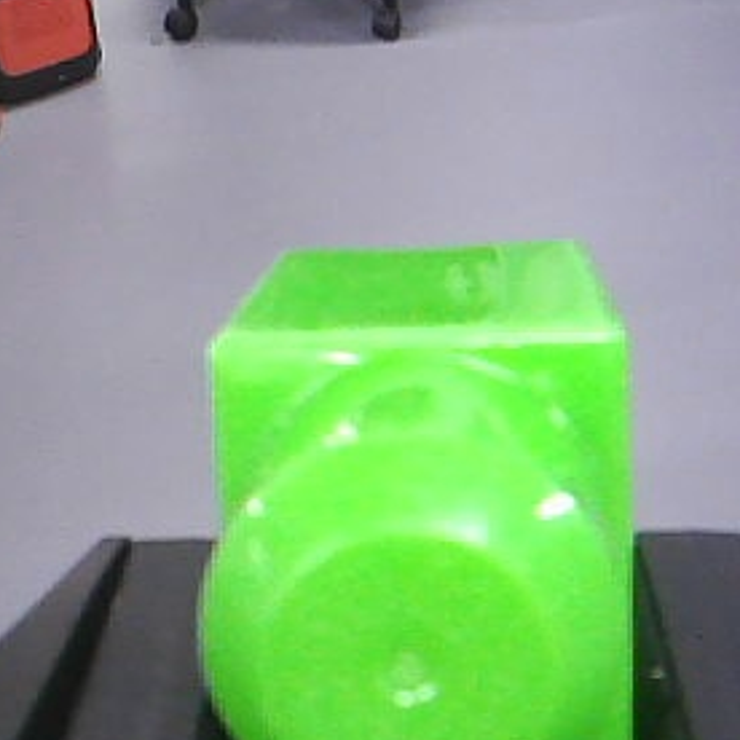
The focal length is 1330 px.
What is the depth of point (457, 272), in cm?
11.6
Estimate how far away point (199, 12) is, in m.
2.509
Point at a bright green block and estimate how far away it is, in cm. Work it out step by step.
Pixel: (419, 634)
Edge pixels: (205, 596), (631, 596)
Apparent size = 631 − 205 = 426 px
Physical size ≈ 2.9 cm
Distance = focal length × physical size / apparent size = 1330 × 2.9 / 426 = 9.1 cm
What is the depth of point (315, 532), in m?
0.087
